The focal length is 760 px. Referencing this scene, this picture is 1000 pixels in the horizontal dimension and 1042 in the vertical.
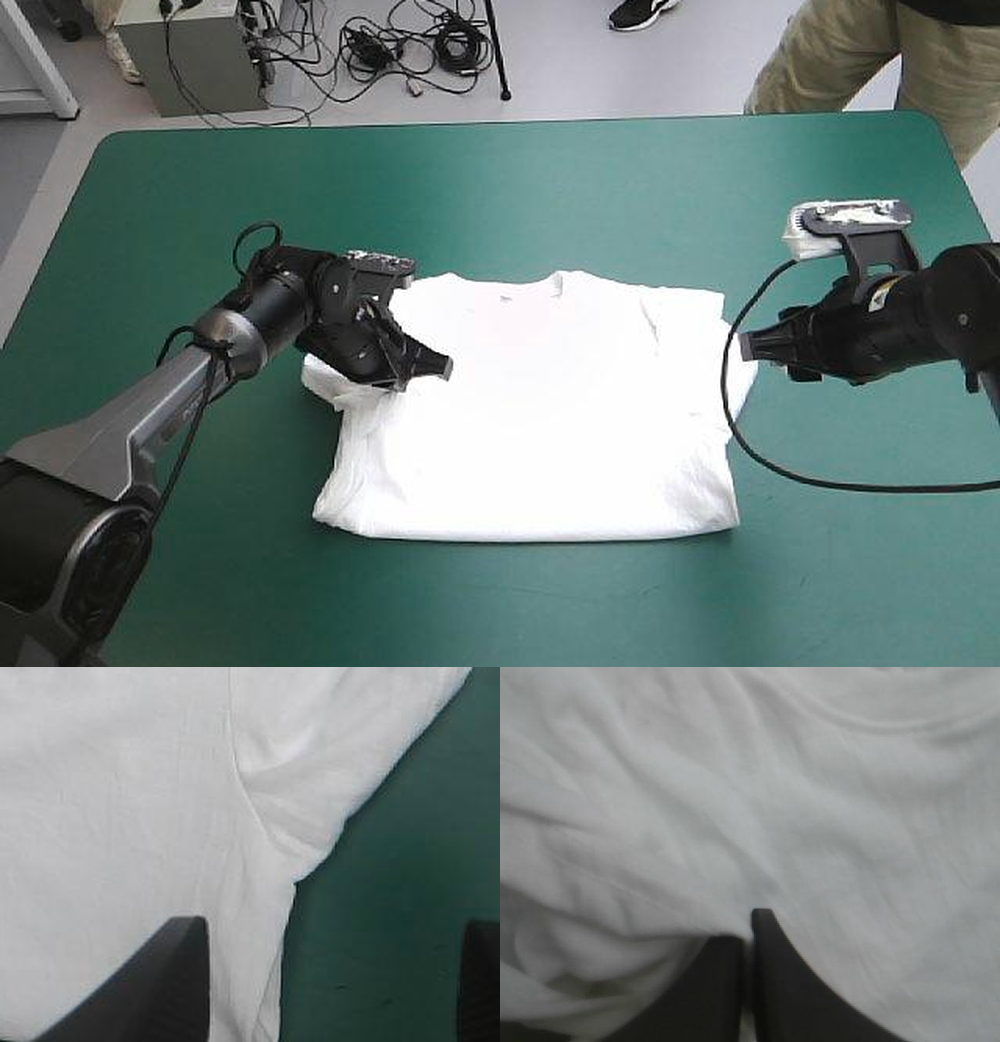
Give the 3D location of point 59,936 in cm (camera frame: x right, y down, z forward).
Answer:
(-8.0, 3.4, 34.0)

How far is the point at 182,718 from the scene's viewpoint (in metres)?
0.32

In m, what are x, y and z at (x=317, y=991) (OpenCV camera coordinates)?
(0.028, 0.056, 0.322)

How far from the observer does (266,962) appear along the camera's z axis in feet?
1.03

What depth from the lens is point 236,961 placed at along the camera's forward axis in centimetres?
31.6

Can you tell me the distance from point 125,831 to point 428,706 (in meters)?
0.14

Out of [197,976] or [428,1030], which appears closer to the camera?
[197,976]

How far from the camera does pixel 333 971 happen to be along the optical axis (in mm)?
321

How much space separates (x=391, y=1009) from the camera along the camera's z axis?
0.32m

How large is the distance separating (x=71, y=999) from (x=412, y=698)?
0.624 ft

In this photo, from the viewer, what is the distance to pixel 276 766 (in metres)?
0.32

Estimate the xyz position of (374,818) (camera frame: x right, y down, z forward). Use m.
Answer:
(0.052, -0.015, 0.316)

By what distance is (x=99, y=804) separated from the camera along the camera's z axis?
13.16 inches

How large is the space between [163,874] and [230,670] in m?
0.09

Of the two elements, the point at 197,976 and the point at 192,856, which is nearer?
the point at 197,976

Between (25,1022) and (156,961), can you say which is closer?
(156,961)

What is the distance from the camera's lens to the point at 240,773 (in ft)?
1.04

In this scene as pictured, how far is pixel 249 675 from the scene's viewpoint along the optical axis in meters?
0.32

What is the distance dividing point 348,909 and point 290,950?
0.03 metres

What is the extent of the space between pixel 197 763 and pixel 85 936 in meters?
0.09

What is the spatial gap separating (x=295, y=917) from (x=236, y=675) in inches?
4.13
